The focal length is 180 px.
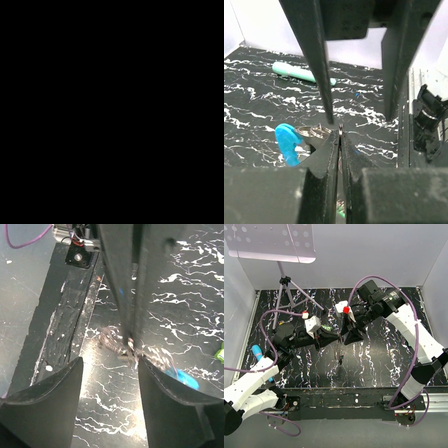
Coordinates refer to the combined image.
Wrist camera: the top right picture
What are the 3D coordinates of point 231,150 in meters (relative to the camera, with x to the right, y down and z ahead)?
(-0.267, 0.099, 0.473)

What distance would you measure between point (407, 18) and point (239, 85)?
0.656 meters

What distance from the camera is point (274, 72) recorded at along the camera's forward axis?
697 mm

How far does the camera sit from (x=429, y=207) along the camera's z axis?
2.9cm

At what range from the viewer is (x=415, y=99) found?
61.2 cm

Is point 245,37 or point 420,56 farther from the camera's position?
point 245,37

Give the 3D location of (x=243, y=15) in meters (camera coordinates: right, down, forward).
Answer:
(-0.378, -0.398, 0.759)

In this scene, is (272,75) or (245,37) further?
(245,37)

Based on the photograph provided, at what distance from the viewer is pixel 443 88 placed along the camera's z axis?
1.295ft

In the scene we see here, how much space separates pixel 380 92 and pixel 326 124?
0.774 ft

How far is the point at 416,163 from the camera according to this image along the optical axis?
461 millimetres

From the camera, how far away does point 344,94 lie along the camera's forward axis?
24.71 inches

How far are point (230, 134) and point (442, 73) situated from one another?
1.804ft

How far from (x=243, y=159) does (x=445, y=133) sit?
1.832 feet

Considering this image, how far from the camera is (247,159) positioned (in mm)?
457

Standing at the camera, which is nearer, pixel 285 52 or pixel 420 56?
pixel 420 56

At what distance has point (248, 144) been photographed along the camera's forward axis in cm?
48.4
